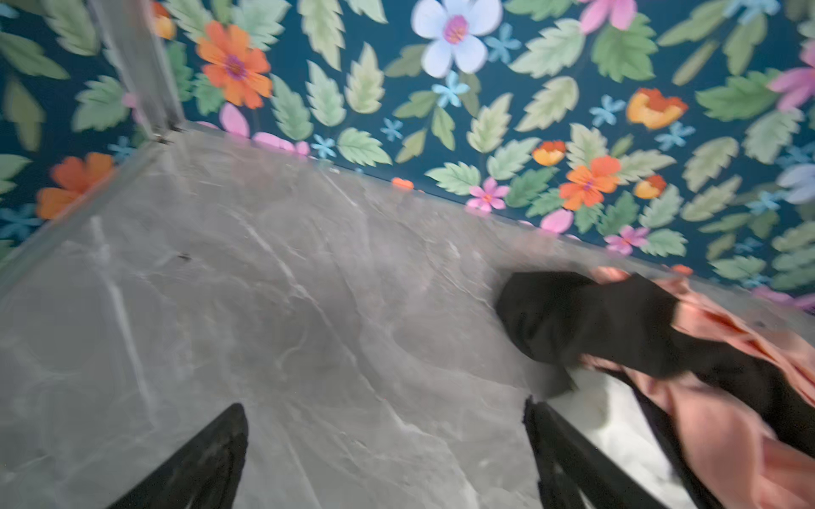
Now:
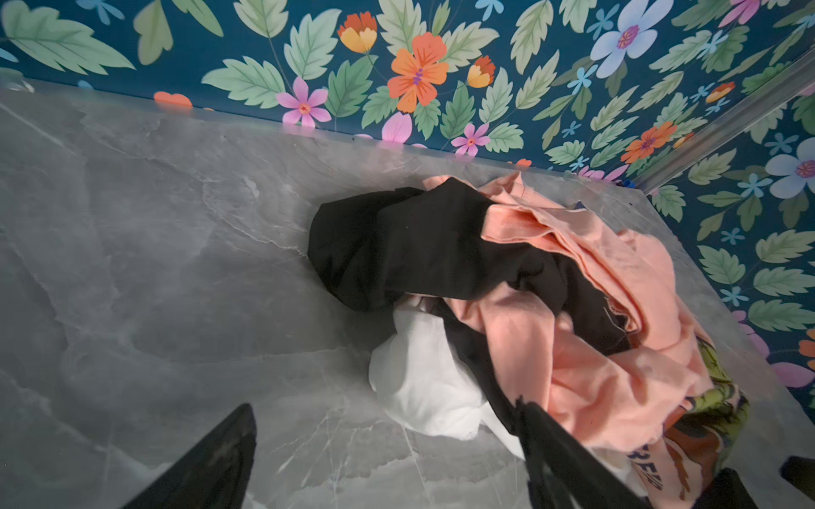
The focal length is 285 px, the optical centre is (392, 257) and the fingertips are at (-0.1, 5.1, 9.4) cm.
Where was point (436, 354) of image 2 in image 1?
[633, 413]
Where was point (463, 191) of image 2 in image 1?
[649, 287]
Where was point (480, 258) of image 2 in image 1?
[670, 344]
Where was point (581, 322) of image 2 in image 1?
[789, 432]
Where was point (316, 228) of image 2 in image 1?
[509, 290]
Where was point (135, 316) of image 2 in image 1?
[393, 320]
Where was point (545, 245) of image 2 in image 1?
[746, 349]
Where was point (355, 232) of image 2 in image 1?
[545, 300]
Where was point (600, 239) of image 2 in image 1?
[808, 359]
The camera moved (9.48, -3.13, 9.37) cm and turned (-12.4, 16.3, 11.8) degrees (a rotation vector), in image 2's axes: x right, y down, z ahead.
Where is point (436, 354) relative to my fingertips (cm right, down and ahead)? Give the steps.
Same point in image 1: (633, 413)
Lens distortion: small
Corrected for the turn = (633, 413) rotated by (12.4, -16.3, -11.8) degrees = (523, 290)
Parallax in x = 523 - 436 = 87 px
Pixels from centre = 523 - 392 = 131 px
Depth = (focal length * move right - pixels from centre * move ahead) / parallax = (285 * 9.48 - 131 * 9.37) / 87 = (2701.8 - 1227.47) / 87 = 1474.33 / 87 = 16.9 cm
Right of the camera ~ 2.7 cm
Down from the camera ~ 5.4 cm
From the fingertips = (right, down, depth) - fingertips = (2.7, 5.4, 16.9) - (-0.1, 5.1, 9.4) = (2.8, 0.3, 7.5) cm
Between the fingers? no
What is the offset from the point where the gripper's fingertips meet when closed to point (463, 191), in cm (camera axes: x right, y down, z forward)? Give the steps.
Same point in image 1: (649, 287)
Lens distortion: small
Corrected for the turn = (649, 287) rotated by (12.4, -16.3, -11.8) degrees = (527, 188)
Parallax in x = 527 - 463 = 64 px
Pixels from centre = 527 - 392 = 135 px
Depth = (focal length * move right - pixels from centre * move ahead) / parallax = (285 * 9.48 - 135 * 9.37) / 64 = (2701.8 - 1264.95) / 64 = 1436.85 / 64 = 22.5 cm
Right of the camera ~ 5.7 cm
Down from the camera ~ -4.9 cm
From the fingertips = (right, down, depth) - fingertips = (5.7, -4.9, 22.5) - (-0.1, 5.1, 9.4) = (5.8, -10.0, 13.1) cm
Between the fingers? no
